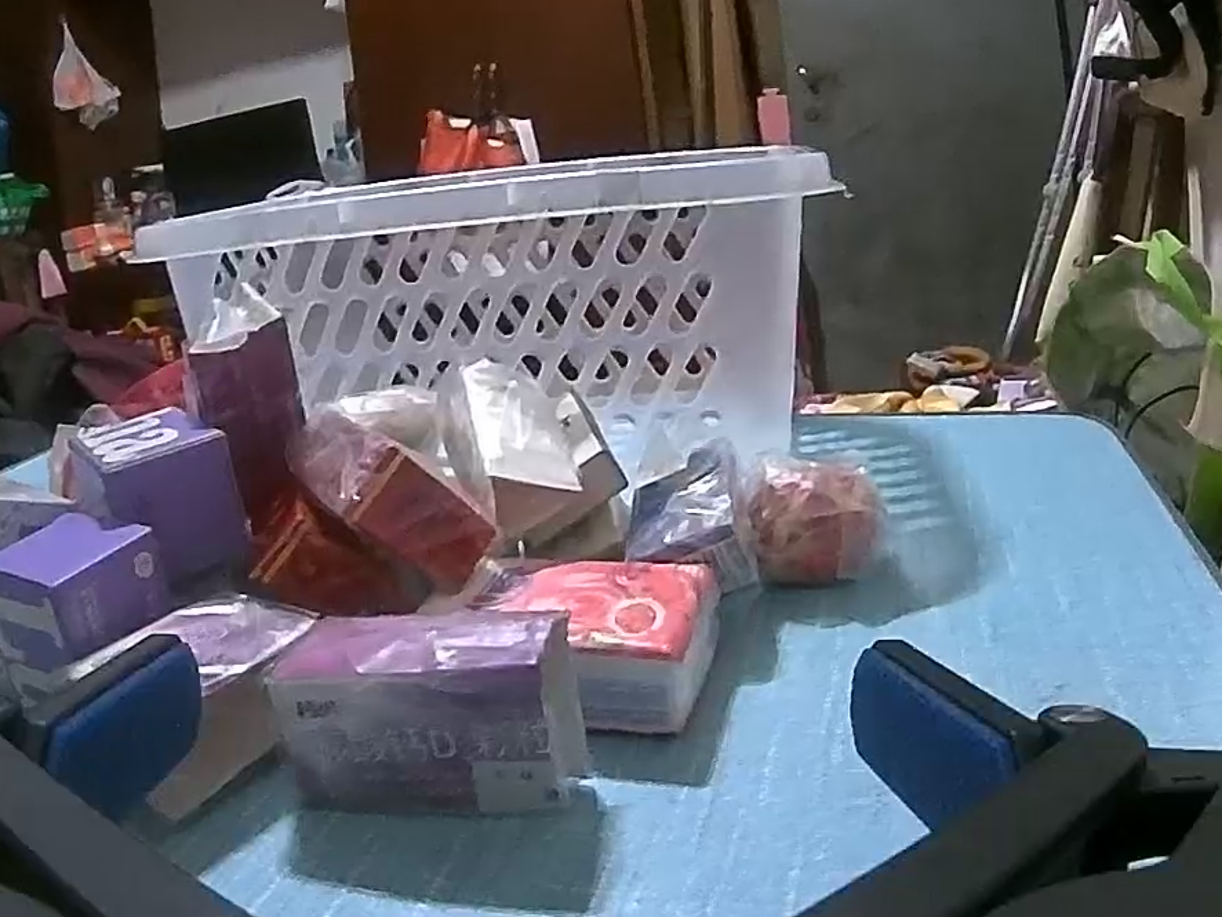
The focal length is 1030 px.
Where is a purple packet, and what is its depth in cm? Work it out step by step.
Position in the image: (433, 710)
Opposite edges: (276, 726), (578, 704)
Size in the image = √((578 − 276)² + (726 − 704)²) = 303 px
Physical size ≈ 6.7 cm
Depth = focal length × physical size ÷ size in the image = 1030 × 6.7 ÷ 303 = 22.8 cm
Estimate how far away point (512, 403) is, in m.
0.324
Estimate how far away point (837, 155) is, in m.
2.584
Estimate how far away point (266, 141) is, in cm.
304.8
